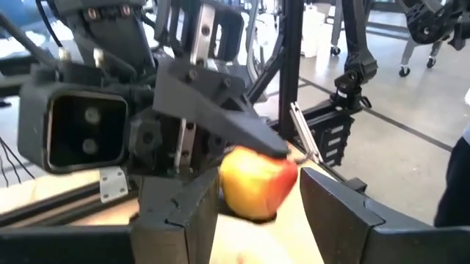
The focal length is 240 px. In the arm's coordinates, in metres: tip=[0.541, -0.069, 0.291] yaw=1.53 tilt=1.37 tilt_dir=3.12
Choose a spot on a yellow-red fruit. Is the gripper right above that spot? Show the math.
Yellow-red fruit: pixel (256, 185)
Spot straight below the gripper: (258, 176)
Gap right in the picture ≈ -0.002 m
Gap up in the picture ≈ -0.018 m
Picture right, in the arm's axes = (cos(yaw), sin(yaw)) = (cos(1.53), sin(1.53)) = (0.041, 0.999)
Picture up, in the arm's axes = (-sin(yaw), cos(yaw)) = (-0.999, 0.041)
Move = gap right × picture right + gap up × picture up = -0.002 × (0.041, 0.999) + (-0.018) × (-0.999, 0.041) = (0.018, -0.003) m
New position = tip + move = (0.541, -0.069) + (0.018, -0.003) = (0.559, -0.072) m
Distance to move = √(0.018² + (-0.003)²) = 0.018 m
Lined up (within 0.02 m)? 0.018 < 0.02, so yes
